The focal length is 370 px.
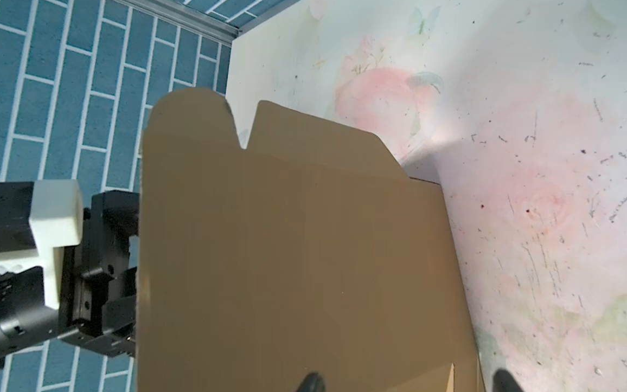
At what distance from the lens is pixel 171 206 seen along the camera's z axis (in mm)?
197

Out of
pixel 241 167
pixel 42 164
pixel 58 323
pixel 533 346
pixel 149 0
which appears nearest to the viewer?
pixel 241 167

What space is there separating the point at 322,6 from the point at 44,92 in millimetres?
486

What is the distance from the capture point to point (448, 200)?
1.117 feet

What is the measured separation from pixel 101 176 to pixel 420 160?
620 mm

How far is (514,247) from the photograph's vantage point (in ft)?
0.922

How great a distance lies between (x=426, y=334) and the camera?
26.8 cm

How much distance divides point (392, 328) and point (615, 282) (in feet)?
0.525

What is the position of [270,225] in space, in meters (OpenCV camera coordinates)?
(-0.021, 0.016, 0.223)

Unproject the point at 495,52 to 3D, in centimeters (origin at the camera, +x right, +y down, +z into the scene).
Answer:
(17.1, -12.7, 31.2)

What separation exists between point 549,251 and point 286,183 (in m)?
0.206

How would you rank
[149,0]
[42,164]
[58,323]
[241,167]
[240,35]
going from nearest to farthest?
[241,167]
[58,323]
[42,164]
[149,0]
[240,35]

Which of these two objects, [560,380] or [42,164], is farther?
[42,164]

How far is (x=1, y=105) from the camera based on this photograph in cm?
69.9

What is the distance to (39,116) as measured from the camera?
72.2 centimetres

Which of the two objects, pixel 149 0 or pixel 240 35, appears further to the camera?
pixel 240 35

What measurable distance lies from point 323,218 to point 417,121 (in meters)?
0.195

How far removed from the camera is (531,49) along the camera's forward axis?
0.282 meters

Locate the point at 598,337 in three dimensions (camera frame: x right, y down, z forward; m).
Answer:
(0.201, 0.096, 0.225)

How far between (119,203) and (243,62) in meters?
0.493

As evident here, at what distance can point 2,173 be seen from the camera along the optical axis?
701 mm

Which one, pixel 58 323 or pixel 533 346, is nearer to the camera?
pixel 533 346

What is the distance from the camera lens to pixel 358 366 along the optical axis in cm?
22.4
